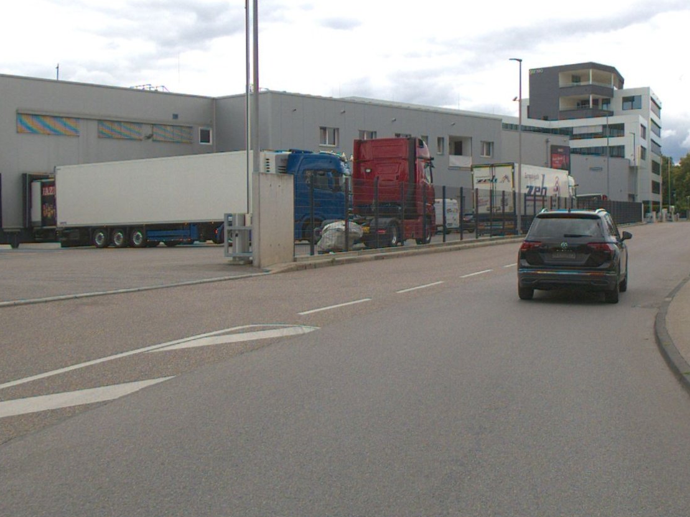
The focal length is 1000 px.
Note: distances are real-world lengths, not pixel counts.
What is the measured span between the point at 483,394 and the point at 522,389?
1.37 ft

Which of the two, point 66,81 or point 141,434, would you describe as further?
point 66,81

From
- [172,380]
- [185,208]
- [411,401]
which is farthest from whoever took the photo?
[185,208]

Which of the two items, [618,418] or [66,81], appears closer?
[618,418]

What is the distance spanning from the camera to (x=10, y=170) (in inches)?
2479

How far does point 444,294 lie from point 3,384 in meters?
11.3

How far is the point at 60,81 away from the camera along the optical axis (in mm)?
65235

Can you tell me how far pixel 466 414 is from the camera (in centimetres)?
774

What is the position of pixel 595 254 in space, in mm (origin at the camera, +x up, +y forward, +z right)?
(67, 17004, 4273)

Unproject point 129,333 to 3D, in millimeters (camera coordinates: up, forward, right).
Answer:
(-878, 12473, -2628)

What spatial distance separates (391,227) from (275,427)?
26.0 m

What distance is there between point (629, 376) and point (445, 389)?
6.64 ft

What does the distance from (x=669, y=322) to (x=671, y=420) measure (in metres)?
6.03

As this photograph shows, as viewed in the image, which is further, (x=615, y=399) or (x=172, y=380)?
(x=172, y=380)

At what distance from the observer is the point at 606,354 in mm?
10912

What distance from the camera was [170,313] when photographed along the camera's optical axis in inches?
578

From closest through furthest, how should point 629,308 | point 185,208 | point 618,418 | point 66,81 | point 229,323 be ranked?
point 618,418
point 229,323
point 629,308
point 185,208
point 66,81

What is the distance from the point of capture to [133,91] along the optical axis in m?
69.6

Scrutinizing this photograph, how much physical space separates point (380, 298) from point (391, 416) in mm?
10410

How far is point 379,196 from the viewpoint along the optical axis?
3181 cm

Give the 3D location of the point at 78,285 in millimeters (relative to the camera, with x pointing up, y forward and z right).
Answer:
(-463, 18577, -4841)

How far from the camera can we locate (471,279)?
22934 millimetres

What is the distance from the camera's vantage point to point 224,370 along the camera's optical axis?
972 cm
